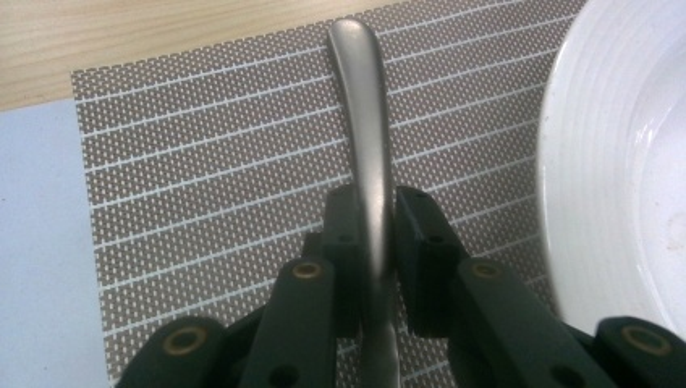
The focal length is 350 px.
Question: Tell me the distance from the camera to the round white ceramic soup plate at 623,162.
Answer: 9.6 cm.

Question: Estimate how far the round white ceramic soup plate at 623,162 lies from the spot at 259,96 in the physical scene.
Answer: 11.1 cm.

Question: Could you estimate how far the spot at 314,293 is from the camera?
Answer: 6.3 cm.

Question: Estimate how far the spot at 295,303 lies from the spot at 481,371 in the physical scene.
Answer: 3.4 cm.

